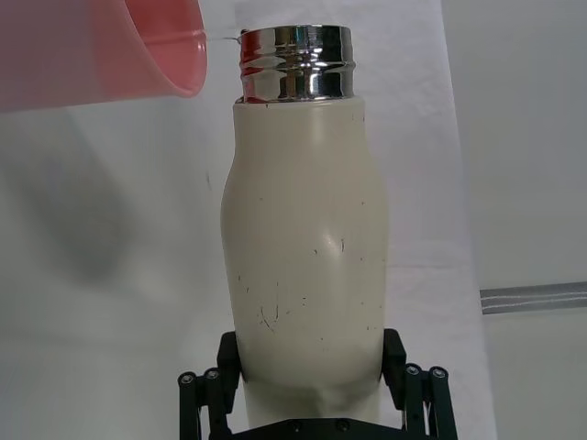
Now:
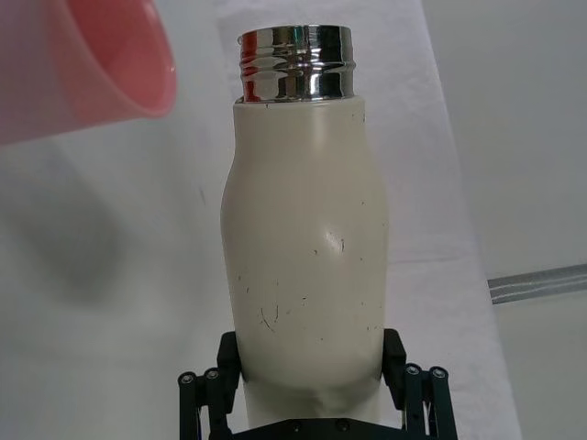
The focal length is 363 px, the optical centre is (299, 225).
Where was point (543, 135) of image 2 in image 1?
[546, 151]
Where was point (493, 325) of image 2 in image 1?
[483, 335]
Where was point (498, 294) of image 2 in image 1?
[488, 305]
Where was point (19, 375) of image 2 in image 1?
[18, 356]
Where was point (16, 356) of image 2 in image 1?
[16, 336]
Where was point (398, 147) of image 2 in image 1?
[405, 150]
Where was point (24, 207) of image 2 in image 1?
[34, 179]
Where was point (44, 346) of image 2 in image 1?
[45, 328]
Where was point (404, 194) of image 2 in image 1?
[406, 198]
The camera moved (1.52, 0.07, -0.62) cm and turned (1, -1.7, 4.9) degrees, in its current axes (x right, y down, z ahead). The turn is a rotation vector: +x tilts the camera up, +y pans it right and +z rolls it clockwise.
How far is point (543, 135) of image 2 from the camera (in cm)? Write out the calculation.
Same point in image 1: (546, 151)
Lens distortion: small
Without the rotation = (546, 151) rotated by (-1, 1.7, -4.9) degrees = (554, 135)
Disparity in x = 554 - 543 = 11 px
Pixels from centre = 554 - 299 = 255 px
Depth = (focal length · move right - pixels from centre · move ahead) / disparity = (363 · 1.52 - 255 · (-0.62)) / 11 = (551.76 - (-158.1)) / 11 = 709.86 / 11 = 64.5 cm
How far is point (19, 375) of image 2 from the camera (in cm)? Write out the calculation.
Same point in image 1: (18, 356)
Lens distortion: small
Without the rotation = (18, 356) rotated by (-1, 1.7, -4.9) degrees = (45, 383)
Disparity in x = 45 - 19 = 26 px
Pixels from centre = 45 - 299 = -254 px
Depth = (focal length · move right - pixels from centre · move ahead) / disparity = (363 · 1.52 - (-254) · (-0.62)) / 26 = (551.76 - 157.48) / 26 = 394.28 / 26 = 15.2 cm
